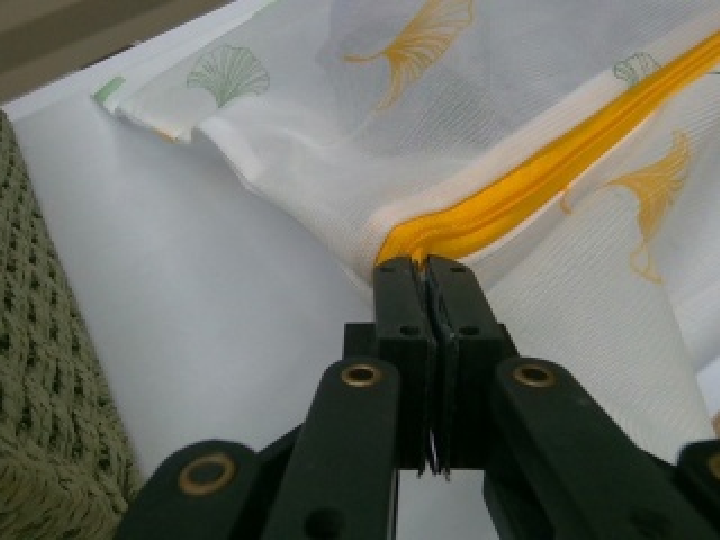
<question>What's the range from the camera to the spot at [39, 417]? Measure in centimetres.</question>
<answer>13 centimetres</answer>
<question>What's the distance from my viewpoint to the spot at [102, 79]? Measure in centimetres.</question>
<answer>39 centimetres</answer>
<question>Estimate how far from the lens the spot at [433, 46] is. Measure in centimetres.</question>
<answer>18 centimetres</answer>
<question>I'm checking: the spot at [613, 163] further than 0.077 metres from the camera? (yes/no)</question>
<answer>yes</answer>
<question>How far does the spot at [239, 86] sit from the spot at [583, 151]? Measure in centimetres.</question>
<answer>16 centimetres</answer>
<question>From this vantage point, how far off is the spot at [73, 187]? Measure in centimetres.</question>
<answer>29 centimetres</answer>
